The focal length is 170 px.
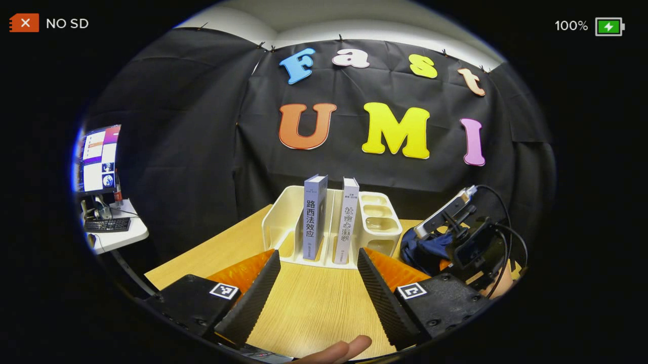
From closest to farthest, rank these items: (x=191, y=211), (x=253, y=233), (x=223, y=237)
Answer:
1. (x=223, y=237)
2. (x=253, y=233)
3. (x=191, y=211)

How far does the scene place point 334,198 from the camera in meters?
0.528

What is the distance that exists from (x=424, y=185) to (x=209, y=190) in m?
1.081

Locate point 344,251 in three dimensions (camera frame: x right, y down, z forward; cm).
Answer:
(5.1, 18.3, 35.0)

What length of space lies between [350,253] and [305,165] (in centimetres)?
51.4

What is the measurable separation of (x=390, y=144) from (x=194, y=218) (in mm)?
1045

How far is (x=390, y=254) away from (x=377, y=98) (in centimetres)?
77.6

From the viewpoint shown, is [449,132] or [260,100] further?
[260,100]

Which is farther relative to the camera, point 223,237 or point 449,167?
point 449,167

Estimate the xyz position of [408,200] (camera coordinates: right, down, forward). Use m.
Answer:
(0.414, 0.092, 0.699)

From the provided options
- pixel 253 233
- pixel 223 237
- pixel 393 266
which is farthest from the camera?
pixel 253 233

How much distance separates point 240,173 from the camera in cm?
81.9

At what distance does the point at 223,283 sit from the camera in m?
0.067

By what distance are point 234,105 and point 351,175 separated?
80.4cm

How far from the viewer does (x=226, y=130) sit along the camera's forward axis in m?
0.723

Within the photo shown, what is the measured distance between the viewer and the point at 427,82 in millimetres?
578

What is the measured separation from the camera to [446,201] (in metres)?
0.644

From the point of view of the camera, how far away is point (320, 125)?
74.2cm

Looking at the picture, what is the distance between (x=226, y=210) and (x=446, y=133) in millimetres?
1282

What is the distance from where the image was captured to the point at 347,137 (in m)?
0.728

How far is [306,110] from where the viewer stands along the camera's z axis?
74.7 centimetres

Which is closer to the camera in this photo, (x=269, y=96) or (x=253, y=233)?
(x=253, y=233)

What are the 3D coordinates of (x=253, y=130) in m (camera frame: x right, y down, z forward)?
(-0.386, -0.337, 0.781)
